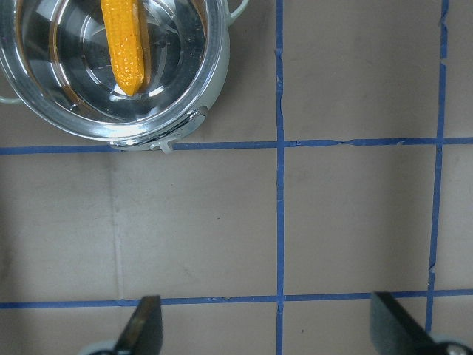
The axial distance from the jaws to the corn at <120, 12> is 0.253m.
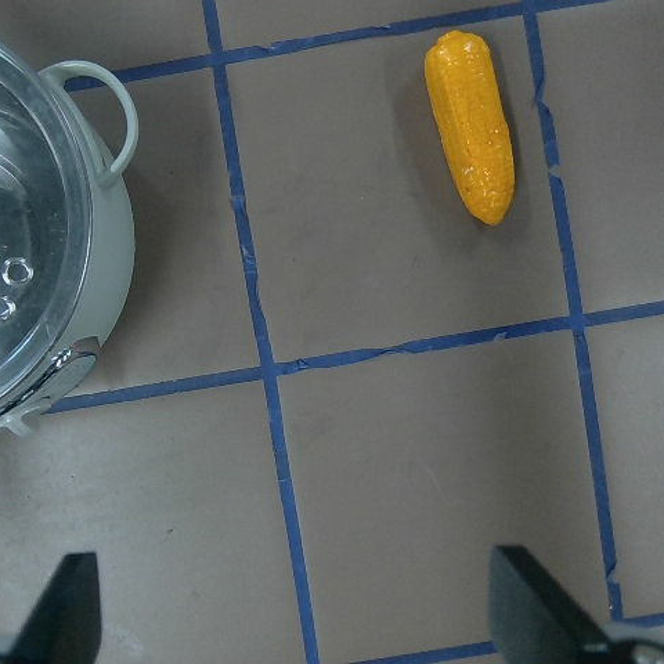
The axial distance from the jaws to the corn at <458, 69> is 0.299m.
